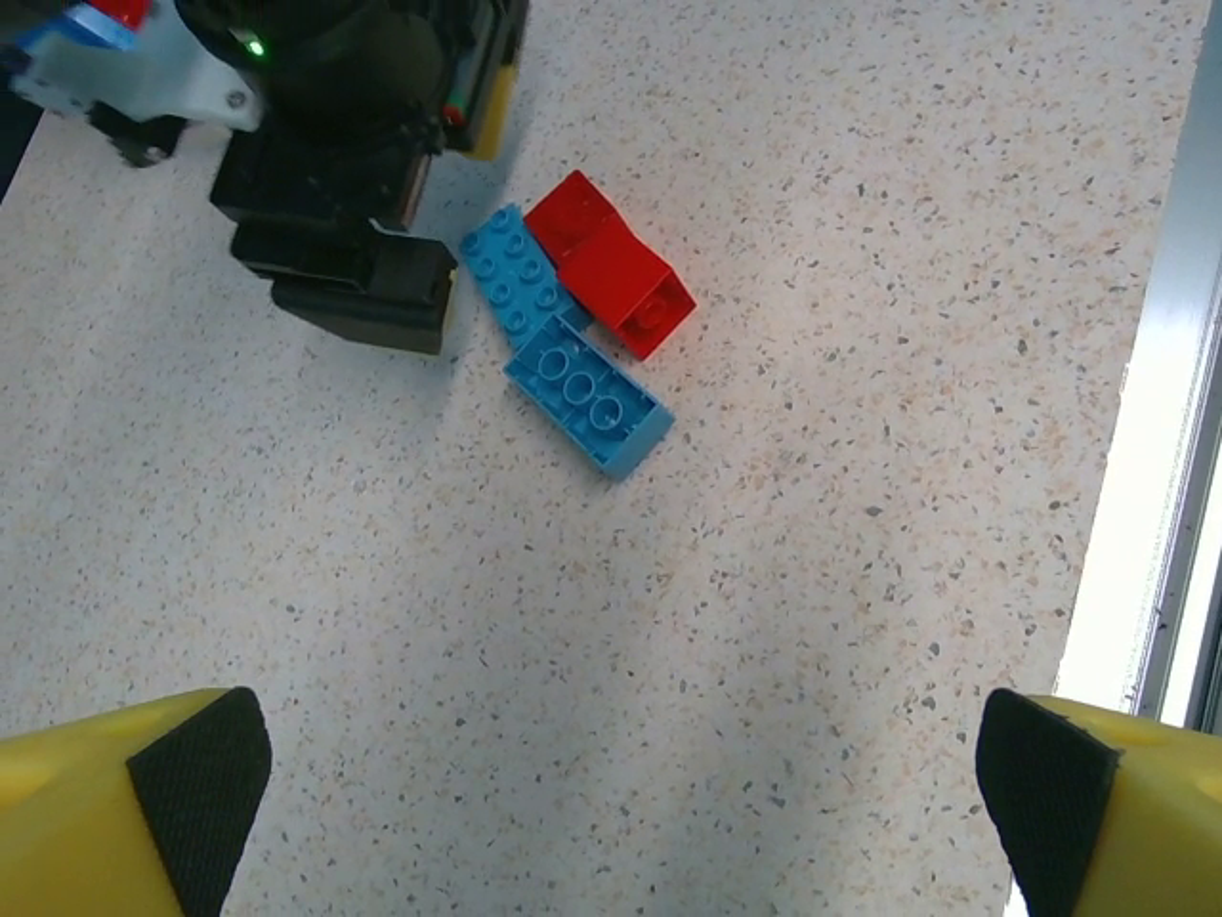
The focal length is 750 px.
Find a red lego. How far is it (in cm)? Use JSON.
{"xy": [608, 268], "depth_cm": 28.0}
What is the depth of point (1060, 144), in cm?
25.7
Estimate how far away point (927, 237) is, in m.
0.27
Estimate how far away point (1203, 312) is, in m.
0.23
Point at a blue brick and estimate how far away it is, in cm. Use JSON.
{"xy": [608, 415], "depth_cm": 28.1}
